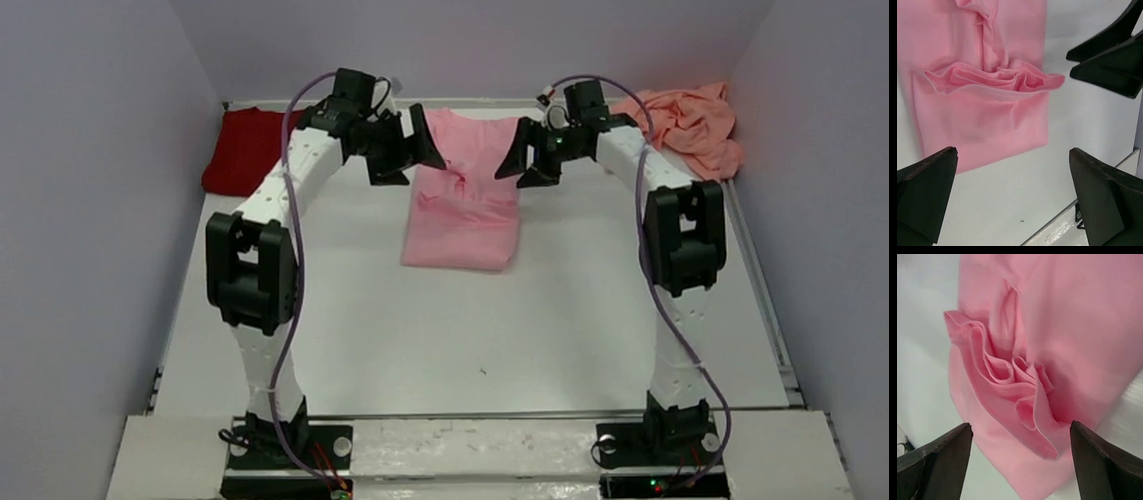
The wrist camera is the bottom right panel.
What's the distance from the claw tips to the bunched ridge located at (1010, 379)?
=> Looks like 8.2 centimetres.
